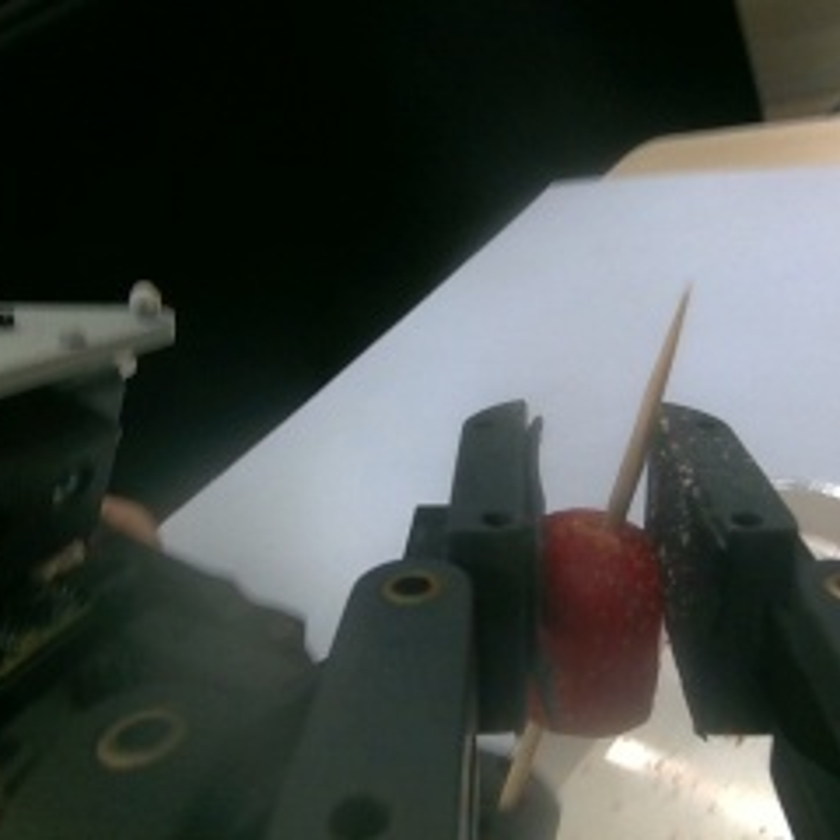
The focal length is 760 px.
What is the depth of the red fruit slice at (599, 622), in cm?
8.8
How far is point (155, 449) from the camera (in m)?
0.99
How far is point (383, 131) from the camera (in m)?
1.05
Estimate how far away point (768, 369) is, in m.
0.31
